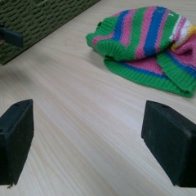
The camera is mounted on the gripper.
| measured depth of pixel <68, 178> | 7.0 inches |
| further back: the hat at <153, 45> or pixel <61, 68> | pixel <61, 68> |
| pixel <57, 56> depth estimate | 14.1 inches |
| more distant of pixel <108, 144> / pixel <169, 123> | pixel <108, 144> |
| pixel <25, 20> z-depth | 15.7 inches |
